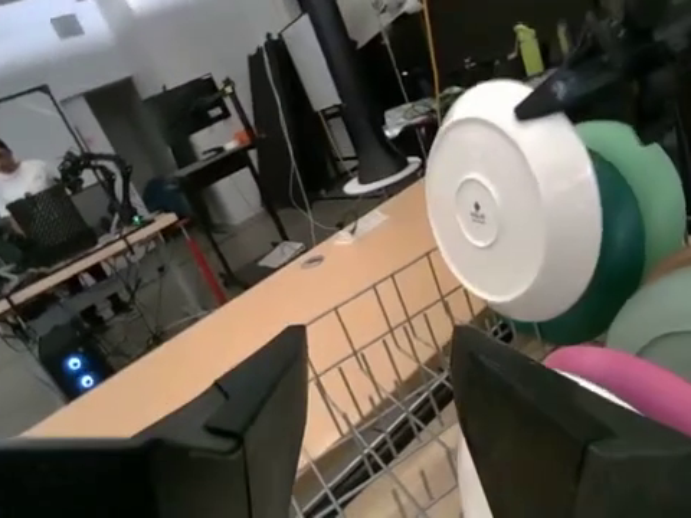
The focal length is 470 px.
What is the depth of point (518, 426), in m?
0.07
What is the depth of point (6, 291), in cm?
274.5
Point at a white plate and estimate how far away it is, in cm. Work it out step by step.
Location: (514, 203)
Edge pixels: (513, 82), (513, 318)
Apparent size = 318 − 82 = 236 px
Actual size ≈ 20.7 cm
Distance = focal length × actual size ÷ apparent size = 470 × 20.7 ÷ 236 = 41.2 cm
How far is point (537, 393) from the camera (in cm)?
7.0
